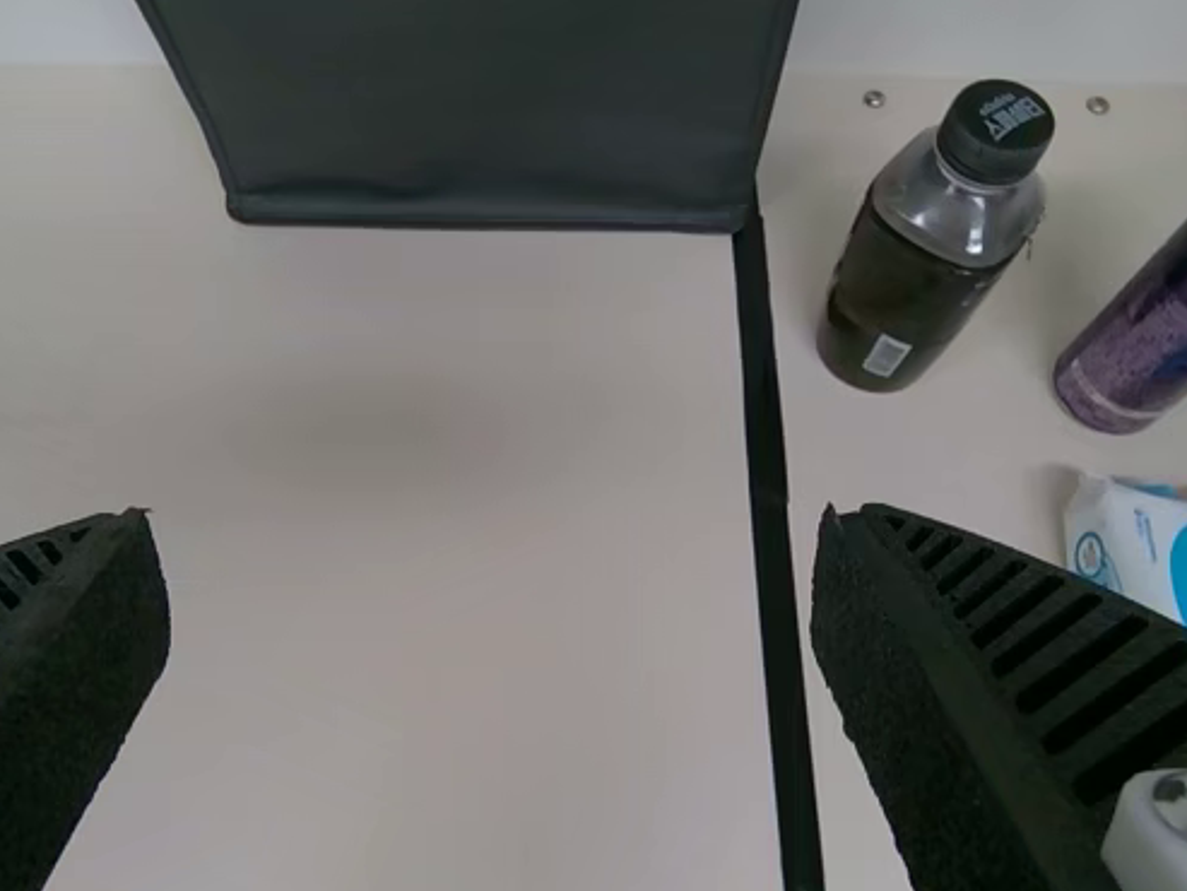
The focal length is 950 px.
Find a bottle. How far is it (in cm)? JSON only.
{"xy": [954, 208], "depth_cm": 38.3}
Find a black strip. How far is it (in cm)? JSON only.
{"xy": [757, 331], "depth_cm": 51.6}
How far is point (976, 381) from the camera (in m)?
0.506
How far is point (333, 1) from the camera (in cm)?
41.6
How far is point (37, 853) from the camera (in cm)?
8.5
